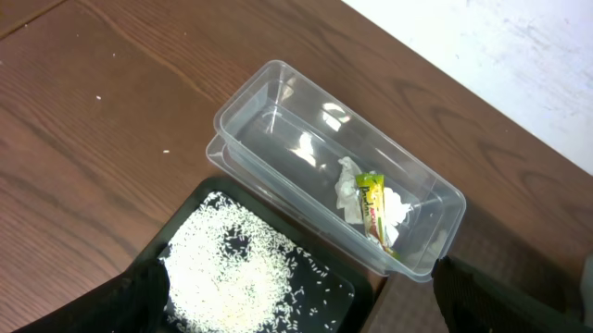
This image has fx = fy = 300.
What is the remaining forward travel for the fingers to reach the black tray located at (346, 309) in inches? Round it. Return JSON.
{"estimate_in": 8}
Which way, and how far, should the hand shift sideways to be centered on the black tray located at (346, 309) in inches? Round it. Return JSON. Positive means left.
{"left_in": -3}
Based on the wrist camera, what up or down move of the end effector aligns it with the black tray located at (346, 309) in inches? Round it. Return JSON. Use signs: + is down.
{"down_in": 11}
